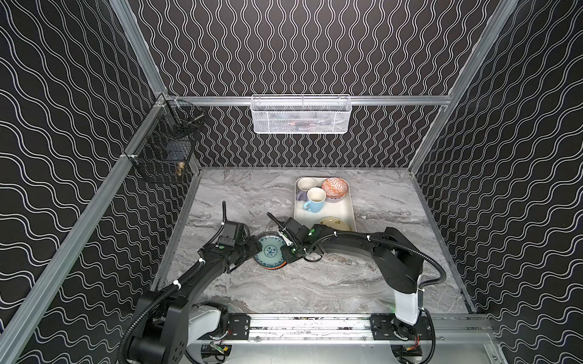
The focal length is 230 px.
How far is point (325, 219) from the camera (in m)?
0.987
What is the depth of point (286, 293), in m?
0.831
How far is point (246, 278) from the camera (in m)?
0.866
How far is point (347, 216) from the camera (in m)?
1.029
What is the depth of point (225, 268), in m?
0.625
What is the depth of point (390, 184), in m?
1.164
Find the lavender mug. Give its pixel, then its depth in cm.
(305, 184), 107.8 cm
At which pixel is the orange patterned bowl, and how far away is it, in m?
(334, 187), 1.086 m
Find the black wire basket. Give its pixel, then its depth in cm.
(161, 153), 94.8 cm
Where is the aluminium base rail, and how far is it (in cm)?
(281, 329), 76.5 cm
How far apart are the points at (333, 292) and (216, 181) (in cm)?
77.2
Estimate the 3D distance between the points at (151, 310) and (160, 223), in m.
0.559
